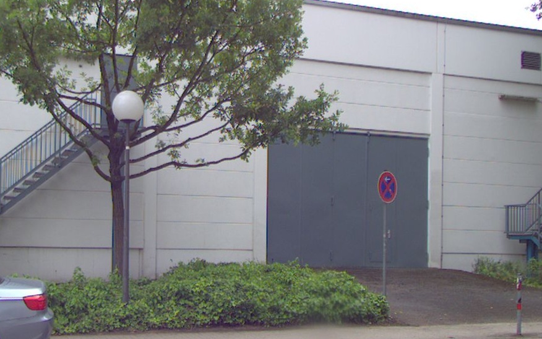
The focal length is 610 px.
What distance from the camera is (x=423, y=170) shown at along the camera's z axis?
2136 centimetres

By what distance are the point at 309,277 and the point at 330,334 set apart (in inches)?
78.6

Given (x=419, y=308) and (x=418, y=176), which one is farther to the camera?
(x=418, y=176)

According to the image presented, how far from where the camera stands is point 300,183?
1941cm

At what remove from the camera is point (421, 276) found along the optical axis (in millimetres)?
17404

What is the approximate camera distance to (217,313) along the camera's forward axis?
34.3ft

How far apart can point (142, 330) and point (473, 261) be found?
49.7ft

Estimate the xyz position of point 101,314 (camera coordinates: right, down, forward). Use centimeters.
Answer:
(-282, 231, 970)

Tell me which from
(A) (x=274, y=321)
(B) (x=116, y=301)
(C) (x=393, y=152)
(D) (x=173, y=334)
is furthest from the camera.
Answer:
(C) (x=393, y=152)

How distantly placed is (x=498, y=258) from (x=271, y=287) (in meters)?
11.2

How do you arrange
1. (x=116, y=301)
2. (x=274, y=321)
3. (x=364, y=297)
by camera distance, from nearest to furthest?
(x=116, y=301), (x=274, y=321), (x=364, y=297)

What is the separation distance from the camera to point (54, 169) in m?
16.0

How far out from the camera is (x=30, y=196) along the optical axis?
15.7 metres

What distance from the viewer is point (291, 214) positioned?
19.2m

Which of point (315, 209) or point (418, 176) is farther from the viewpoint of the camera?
point (418, 176)

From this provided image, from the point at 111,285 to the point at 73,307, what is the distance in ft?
4.63

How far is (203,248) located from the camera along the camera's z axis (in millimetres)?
17828

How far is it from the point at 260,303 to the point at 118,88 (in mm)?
4422

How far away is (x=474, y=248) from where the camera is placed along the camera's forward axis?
2200cm

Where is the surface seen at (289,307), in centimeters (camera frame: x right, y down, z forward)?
(33, 239, 1104)

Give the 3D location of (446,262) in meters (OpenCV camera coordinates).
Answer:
(5.75, 3.03, 21.43)

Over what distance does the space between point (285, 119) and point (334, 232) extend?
7074 millimetres

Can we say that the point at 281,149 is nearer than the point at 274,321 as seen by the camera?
No
